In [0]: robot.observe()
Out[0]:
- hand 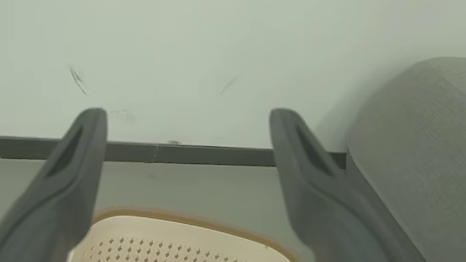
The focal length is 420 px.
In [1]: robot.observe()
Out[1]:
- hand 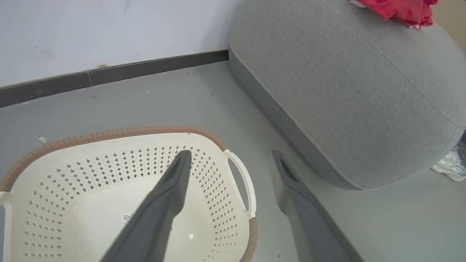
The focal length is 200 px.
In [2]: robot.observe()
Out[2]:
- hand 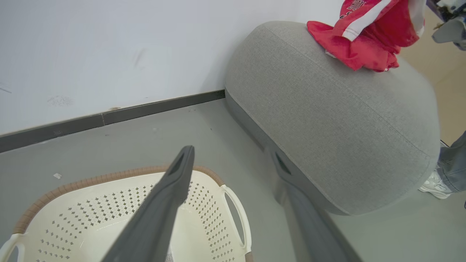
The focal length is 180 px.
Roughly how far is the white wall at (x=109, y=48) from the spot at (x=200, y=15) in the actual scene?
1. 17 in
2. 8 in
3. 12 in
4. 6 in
2
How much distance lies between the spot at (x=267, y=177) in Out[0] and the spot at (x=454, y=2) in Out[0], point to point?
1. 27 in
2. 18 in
2
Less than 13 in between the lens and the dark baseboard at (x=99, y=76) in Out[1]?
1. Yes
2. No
2
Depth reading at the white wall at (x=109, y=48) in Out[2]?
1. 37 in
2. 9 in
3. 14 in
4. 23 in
3
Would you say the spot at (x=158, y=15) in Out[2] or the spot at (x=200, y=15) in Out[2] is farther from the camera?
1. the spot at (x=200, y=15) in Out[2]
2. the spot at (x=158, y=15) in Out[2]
1
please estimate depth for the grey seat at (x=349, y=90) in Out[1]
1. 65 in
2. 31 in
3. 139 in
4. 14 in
4
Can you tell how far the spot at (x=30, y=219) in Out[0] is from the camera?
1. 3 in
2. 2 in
1
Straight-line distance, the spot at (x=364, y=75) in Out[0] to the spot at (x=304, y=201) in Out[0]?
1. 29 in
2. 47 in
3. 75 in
1
